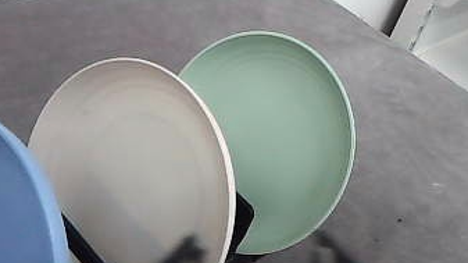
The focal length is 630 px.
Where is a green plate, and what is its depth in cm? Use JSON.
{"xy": [277, 100], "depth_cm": 59.2}
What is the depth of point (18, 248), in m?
0.38
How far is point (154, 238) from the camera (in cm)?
47.7
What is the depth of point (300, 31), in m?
1.02
